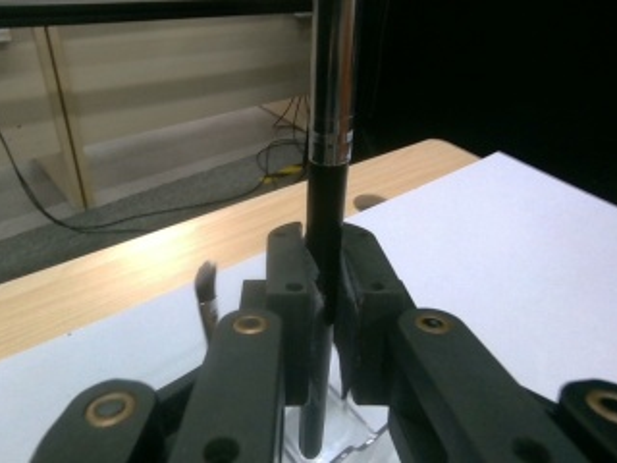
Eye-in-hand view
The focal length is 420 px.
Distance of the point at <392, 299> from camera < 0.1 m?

yes

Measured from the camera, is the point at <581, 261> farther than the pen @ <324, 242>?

yes

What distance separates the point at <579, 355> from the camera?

about 341 mm

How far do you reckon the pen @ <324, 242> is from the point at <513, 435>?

about 46 mm

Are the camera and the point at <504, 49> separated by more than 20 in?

yes

